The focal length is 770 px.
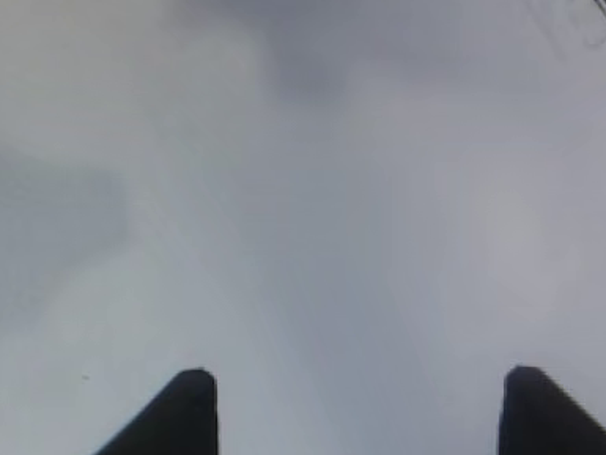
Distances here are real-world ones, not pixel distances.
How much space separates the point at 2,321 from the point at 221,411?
7.3 cm

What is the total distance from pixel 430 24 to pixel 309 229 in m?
0.08

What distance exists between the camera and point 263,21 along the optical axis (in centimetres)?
24.5

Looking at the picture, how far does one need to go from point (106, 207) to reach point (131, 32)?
0.05 m

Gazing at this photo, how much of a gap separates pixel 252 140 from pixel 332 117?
0.089 ft

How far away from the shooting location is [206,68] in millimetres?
244

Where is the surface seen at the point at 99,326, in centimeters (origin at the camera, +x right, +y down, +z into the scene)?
(-6.4, 3.1, 24.9)

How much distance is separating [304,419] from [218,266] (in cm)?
5.9

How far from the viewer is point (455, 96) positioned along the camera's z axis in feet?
0.83

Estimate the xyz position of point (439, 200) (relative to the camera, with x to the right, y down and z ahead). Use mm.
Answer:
(46, -9, 256)

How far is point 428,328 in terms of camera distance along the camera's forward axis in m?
0.26

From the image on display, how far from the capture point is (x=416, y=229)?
256 millimetres

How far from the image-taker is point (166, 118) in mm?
245

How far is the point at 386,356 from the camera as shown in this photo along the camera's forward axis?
0.26 metres

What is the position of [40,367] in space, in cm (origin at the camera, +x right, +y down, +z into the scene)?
(-8.1, 4.4, 24.8)

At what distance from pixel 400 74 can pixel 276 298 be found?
0.274 feet

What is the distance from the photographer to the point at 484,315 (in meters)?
0.26

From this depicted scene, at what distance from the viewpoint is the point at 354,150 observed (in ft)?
0.82
